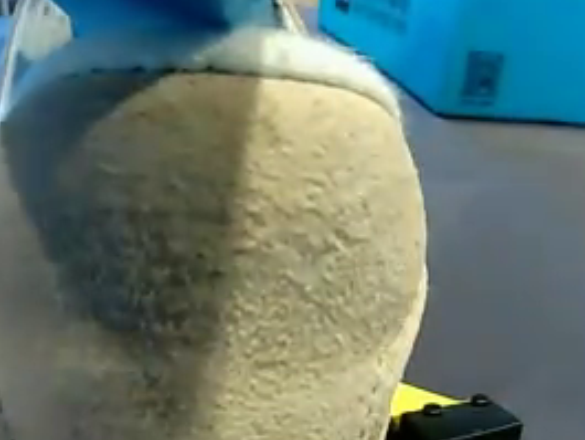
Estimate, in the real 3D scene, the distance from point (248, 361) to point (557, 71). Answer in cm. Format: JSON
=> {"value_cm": 44.9}
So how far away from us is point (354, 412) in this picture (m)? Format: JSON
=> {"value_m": 0.061}
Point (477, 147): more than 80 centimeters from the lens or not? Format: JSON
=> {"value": false}
